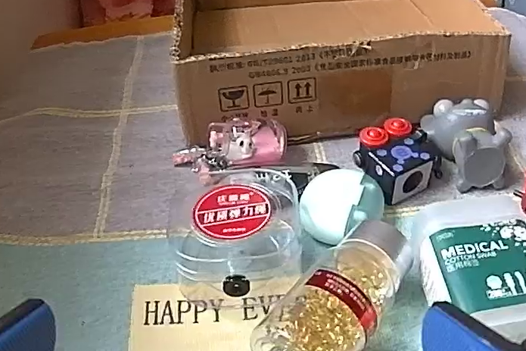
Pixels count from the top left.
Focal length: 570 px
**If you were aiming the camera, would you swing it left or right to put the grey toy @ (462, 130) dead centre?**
right

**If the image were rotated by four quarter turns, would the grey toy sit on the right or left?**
right

